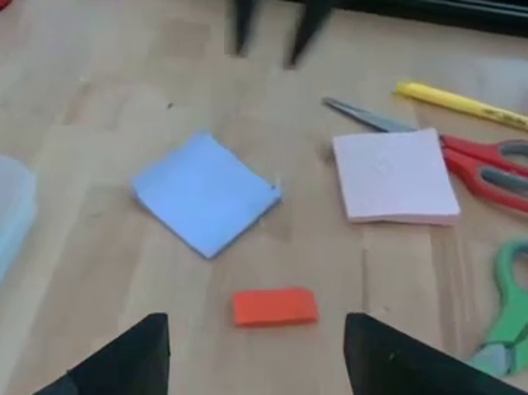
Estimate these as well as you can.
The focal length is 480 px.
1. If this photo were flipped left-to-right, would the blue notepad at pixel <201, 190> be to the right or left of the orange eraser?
right
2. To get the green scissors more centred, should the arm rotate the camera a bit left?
no
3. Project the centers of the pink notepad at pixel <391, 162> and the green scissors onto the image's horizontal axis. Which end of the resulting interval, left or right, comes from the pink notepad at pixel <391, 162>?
left
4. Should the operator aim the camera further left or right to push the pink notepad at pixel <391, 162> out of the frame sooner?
left
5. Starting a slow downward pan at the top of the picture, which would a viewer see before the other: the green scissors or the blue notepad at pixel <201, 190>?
the blue notepad
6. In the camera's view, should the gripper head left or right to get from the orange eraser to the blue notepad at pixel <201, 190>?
left
